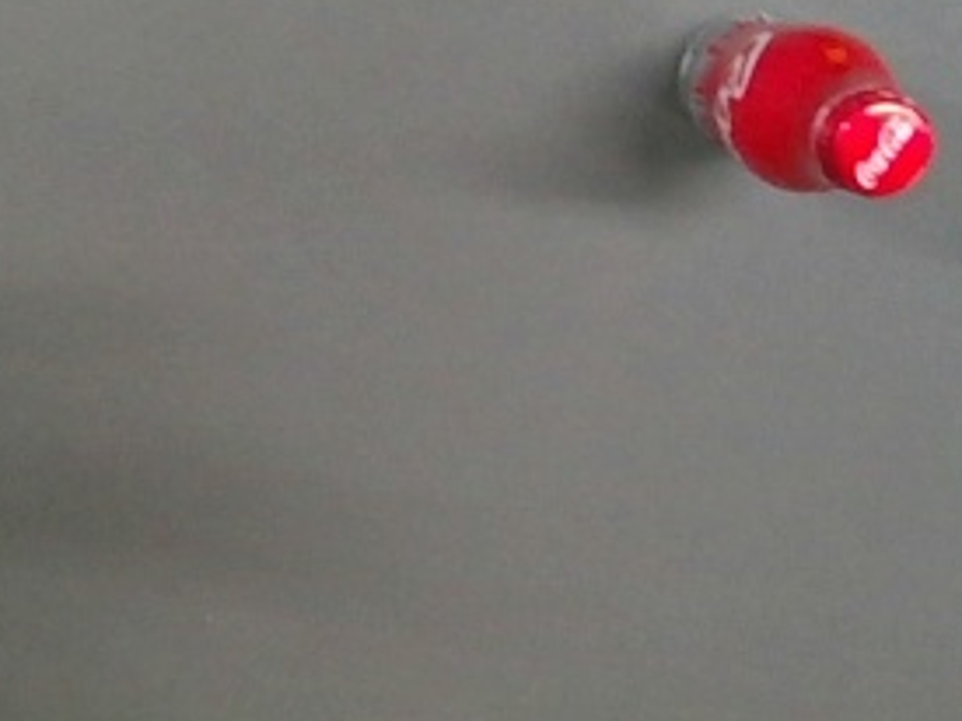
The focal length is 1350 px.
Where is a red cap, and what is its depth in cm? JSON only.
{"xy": [879, 138], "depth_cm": 34.7}
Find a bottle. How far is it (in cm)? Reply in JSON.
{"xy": [795, 99], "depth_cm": 38.3}
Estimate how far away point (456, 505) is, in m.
0.58
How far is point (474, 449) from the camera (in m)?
0.57
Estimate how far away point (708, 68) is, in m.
0.47
